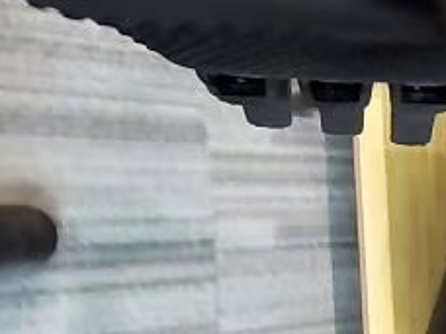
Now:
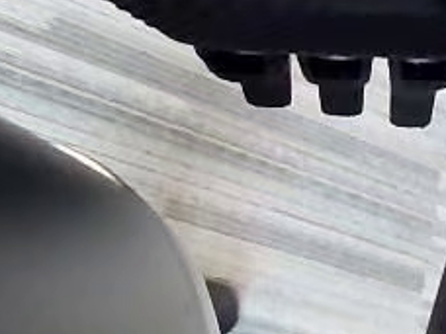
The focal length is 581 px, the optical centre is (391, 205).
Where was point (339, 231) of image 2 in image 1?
[84, 97]
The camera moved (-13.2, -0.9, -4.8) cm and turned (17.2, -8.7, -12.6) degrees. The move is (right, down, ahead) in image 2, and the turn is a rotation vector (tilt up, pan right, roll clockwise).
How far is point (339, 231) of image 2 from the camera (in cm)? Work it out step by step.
Same point in image 1: (84, 97)
Lens distortion: small
Without the rotation = (84, 97) rotated by (-17.2, 8.7, 12.6) degrees = (204, 223)
Parallax in x = 204 - 339 = -135 px
Pixels from centre = 204 - 391 = -187 px
Depth = (focal length × move right - pixels from centre × move ahead) / parallax = (581 × (-13.2) - (-187) × (-4.8)) / (-135) = (-7669.2 - 897.6) / (-135) = -8566.8 / (-135) = 63.5 cm
